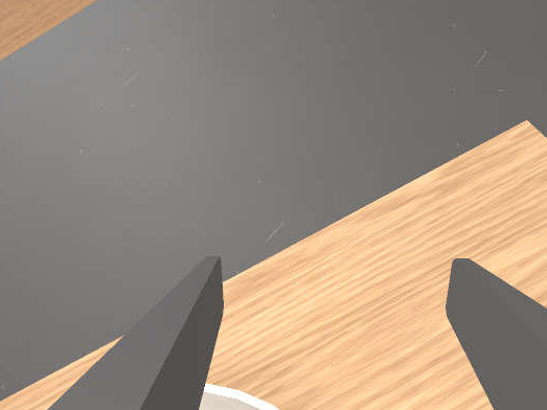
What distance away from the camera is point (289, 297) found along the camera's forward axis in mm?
217

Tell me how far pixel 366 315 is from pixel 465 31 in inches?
8.44

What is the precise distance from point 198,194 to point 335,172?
8.9 centimetres

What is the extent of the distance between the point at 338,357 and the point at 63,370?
0.150 meters

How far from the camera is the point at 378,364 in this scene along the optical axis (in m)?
0.193

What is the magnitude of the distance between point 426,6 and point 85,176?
27.9cm

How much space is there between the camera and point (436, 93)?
0.259m

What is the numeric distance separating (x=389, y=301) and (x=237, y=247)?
0.298 feet

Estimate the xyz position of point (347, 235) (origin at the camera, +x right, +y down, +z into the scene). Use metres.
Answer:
(0.042, 0.018, 0.226)

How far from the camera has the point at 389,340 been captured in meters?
0.197

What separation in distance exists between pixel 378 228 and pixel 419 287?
0.039 meters

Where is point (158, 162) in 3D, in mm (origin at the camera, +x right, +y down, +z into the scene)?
(-79, -29, 278)

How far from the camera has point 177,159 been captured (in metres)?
0.276

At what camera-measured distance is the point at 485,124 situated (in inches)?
9.52

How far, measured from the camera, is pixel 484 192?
0.727 feet

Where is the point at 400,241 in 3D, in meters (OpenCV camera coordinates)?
(0.070, 0.020, 0.219)

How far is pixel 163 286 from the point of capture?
23.5 centimetres

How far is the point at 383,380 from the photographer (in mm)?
190
